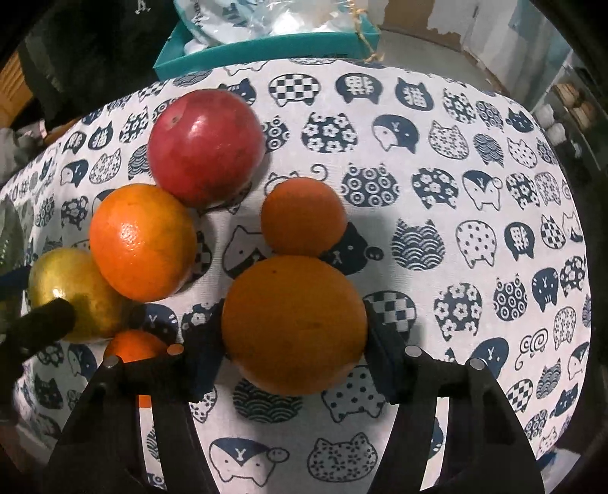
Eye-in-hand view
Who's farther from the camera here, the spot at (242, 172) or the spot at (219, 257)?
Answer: The spot at (219, 257) is the farther one.
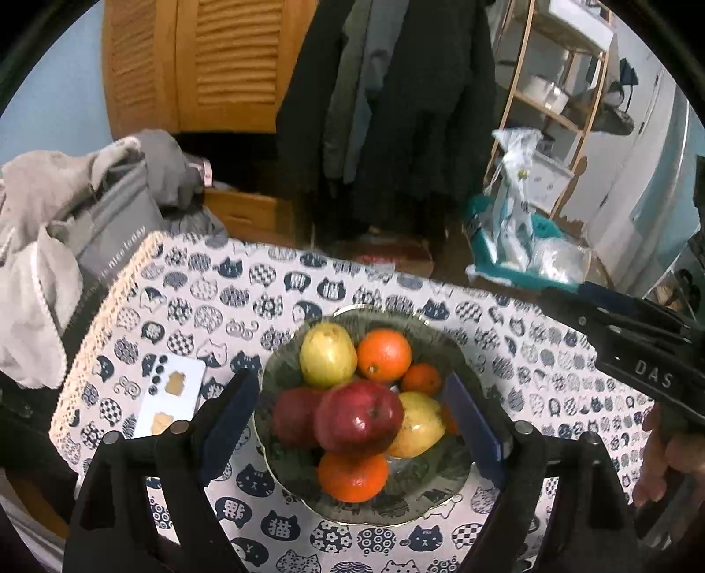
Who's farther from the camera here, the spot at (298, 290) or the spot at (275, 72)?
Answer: The spot at (275, 72) is the farther one.
